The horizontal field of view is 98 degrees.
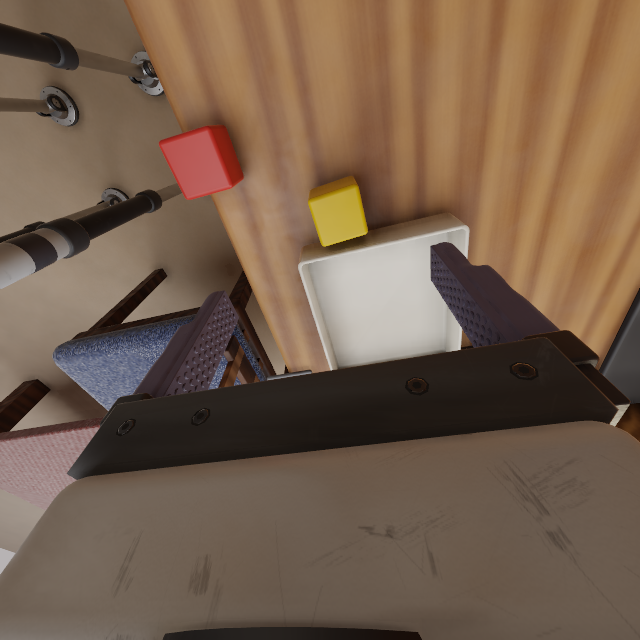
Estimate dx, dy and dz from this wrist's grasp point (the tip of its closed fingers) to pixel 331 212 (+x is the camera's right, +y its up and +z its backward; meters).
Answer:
(0.008, 0.085, -0.117)

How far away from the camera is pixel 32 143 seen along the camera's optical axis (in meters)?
0.91

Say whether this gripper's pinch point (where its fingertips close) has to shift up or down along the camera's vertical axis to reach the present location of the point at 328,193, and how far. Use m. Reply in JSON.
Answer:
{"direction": "up", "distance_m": 0.100}

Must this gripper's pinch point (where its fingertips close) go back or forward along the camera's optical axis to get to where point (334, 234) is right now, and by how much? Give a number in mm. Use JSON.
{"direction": "forward", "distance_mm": 129}

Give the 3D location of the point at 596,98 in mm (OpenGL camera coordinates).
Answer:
(255, 204, -254)

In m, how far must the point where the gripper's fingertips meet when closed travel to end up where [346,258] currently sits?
0.20

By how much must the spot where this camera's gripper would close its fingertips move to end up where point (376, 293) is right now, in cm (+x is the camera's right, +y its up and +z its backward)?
(7.3, 1.7, -22.3)

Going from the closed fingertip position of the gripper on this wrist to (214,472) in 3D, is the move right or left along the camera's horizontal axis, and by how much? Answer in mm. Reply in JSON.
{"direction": "left", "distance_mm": 23}

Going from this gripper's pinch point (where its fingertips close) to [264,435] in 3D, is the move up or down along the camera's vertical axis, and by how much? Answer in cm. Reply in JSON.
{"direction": "down", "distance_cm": 4.4}

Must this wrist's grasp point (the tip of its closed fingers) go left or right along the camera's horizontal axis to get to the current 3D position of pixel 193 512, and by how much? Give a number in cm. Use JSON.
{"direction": "left", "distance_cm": 2.5}

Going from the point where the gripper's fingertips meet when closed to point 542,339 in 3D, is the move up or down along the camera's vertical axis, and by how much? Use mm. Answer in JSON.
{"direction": "down", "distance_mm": 24}

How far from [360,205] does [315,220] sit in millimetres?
46

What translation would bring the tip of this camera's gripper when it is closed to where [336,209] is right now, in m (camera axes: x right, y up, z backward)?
(0.013, 0.087, -0.115)

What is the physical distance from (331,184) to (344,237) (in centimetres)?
5.7

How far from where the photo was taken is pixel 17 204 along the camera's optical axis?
1023 mm

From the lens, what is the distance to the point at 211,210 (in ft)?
3.38

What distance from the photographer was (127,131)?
887 millimetres

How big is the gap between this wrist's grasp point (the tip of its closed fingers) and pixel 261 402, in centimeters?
9.6

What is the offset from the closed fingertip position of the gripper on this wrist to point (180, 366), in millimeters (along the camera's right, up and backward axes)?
(-57, -37, 44)
